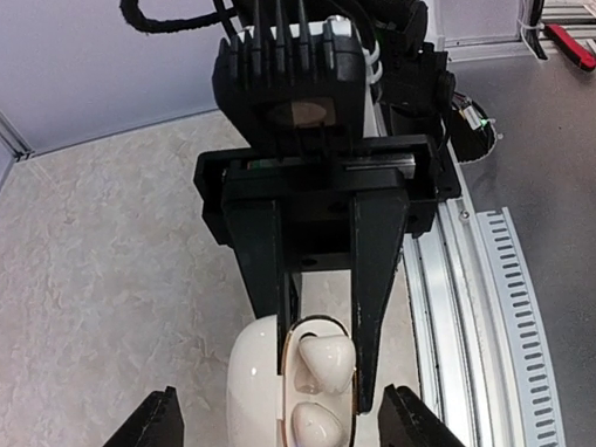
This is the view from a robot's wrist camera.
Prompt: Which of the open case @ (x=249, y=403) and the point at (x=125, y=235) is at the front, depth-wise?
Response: The open case @ (x=249, y=403)

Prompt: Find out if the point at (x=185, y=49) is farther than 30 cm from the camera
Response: Yes

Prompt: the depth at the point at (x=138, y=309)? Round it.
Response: Around 45 cm

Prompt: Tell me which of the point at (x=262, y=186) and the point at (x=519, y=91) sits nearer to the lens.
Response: The point at (x=262, y=186)

